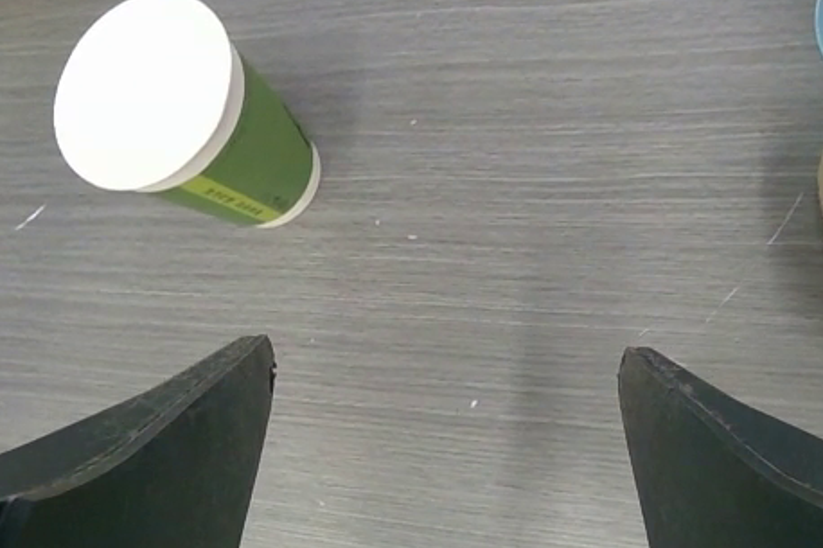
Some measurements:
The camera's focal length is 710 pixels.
how wide would u say the cup at (162, 115) is
Answer in centimeters. Round it. Number only.
8

I'd like the distance from the camera to the cup at (162, 115). Answer in centimeters. Round it. Number only.
29

